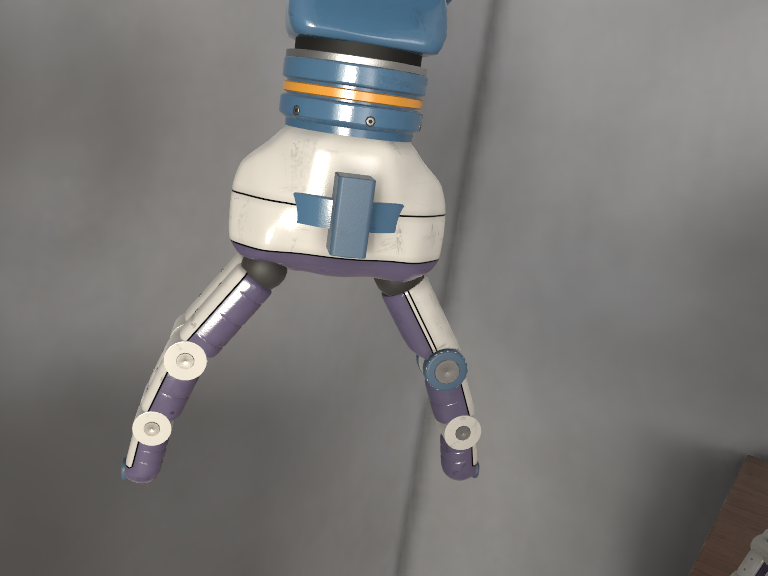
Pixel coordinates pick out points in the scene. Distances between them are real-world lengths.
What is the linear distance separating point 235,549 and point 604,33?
1002 millimetres

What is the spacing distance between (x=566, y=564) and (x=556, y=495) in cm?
13.3

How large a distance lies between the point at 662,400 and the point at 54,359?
3.080 feet

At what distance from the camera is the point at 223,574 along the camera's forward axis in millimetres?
1066

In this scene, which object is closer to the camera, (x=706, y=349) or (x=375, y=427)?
(x=706, y=349)

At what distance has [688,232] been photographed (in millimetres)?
1148

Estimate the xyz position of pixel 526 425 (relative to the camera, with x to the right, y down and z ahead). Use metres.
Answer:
(0.269, 0.259, 1.357)

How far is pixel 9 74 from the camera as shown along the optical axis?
2.061 feet

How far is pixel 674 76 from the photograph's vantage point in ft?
3.704

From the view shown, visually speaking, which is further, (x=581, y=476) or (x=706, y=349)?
(x=581, y=476)

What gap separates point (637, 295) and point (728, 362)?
0.174 m

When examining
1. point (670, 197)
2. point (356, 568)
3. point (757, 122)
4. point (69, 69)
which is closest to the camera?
point (69, 69)

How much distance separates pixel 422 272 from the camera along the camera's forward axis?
309 mm

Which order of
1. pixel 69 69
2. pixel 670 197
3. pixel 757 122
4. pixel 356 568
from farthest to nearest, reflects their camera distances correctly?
1. pixel 356 568
2. pixel 670 197
3. pixel 757 122
4. pixel 69 69

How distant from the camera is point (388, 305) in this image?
0.325 metres

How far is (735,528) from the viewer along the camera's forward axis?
2.967ft

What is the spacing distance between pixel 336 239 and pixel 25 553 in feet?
2.255

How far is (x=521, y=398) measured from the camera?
4.448 ft

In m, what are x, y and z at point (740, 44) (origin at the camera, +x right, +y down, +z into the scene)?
(0.531, -0.362, 1.072)

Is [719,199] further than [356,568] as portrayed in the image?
No

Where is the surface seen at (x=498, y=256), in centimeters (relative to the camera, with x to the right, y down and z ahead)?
(21.4, -5.9, 134.3)

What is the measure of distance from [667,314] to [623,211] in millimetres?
185

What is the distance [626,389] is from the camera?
4.067 ft
